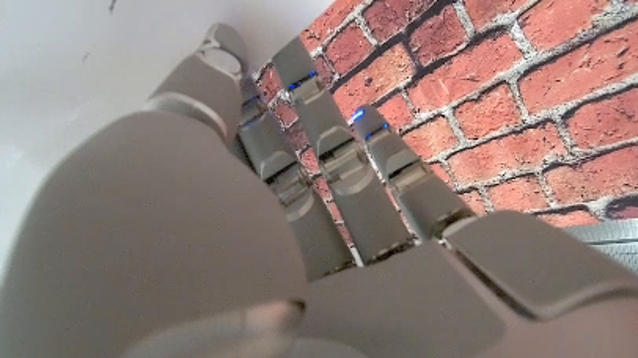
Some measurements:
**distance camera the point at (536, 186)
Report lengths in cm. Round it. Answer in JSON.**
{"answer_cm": 54}

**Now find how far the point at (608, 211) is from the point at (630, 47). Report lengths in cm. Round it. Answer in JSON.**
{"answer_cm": 20}

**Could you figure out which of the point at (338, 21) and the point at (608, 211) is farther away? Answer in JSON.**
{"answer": "point at (338, 21)"}

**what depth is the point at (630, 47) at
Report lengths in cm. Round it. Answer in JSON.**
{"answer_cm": 39}

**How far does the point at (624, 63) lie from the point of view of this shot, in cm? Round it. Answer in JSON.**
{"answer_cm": 40}

